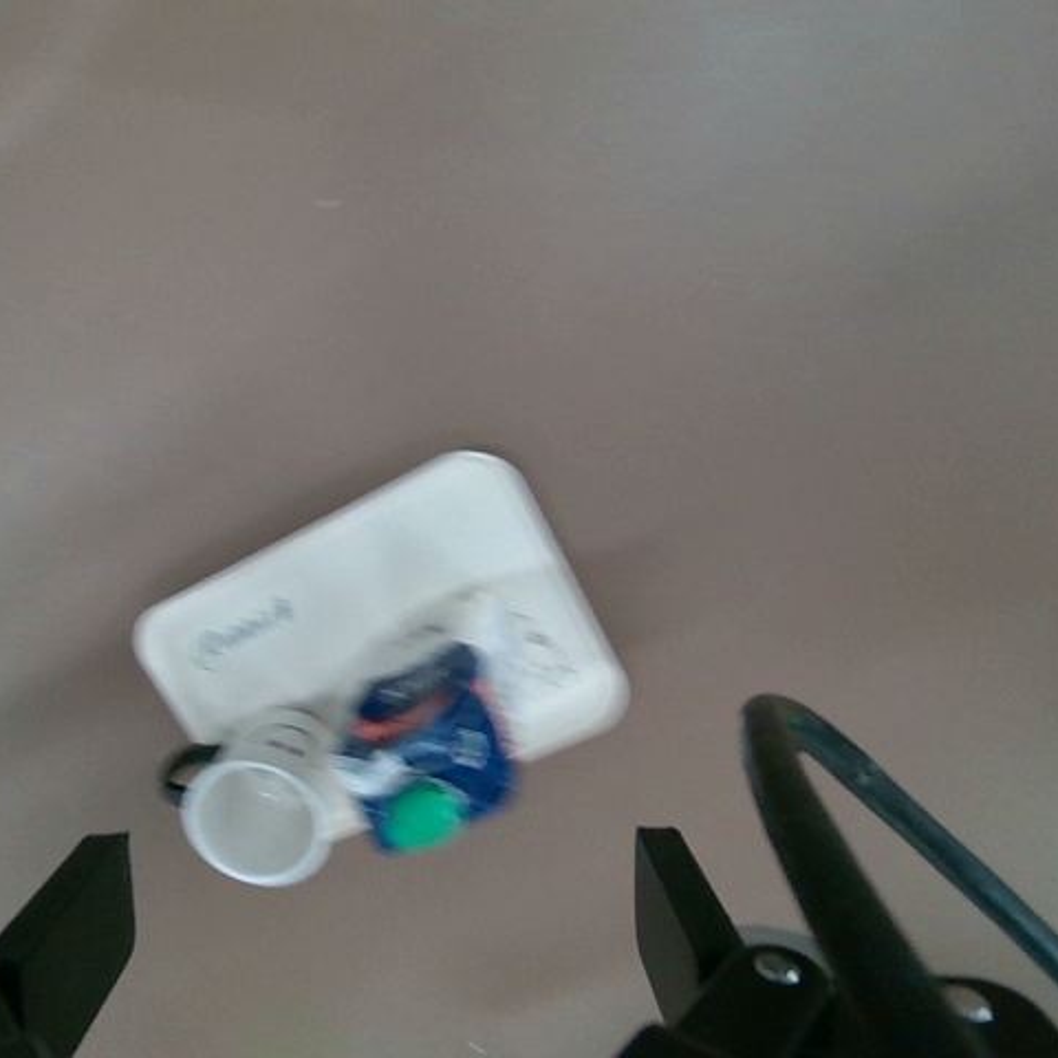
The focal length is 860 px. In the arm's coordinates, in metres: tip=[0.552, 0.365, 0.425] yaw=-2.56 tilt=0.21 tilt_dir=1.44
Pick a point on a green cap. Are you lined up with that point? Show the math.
Green cap: at (422, 816)
Going straight down, the gripper lands at: (505, 448)
Gap right in the picture ~ -0.028 m
Gap up in the picture ~ -0.150 m
Picture right, in the arm's axes = (cos(yaw), sin(yaw)) = (cos(-2.56), sin(-2.56)) = (-0.836, -0.549)
Picture up, in the arm's axes = (-sin(yaw), cos(yaw)) = (0.549, -0.836)
Move = gap right * picture right + gap up * picture up = -0.028 * (-0.836, -0.549) + (-0.150) * (0.549, -0.836) = (-0.059, 0.141) m
New position = tip + move = (0.552, 0.365) + (-0.059, 0.141) = (0.493, 0.506) m
Distance to move = sqrt((-0.059)**2 + 0.141**2) = 0.153 m
Lined up (within 0.02 m)? 0.153 >= 0.02, so no
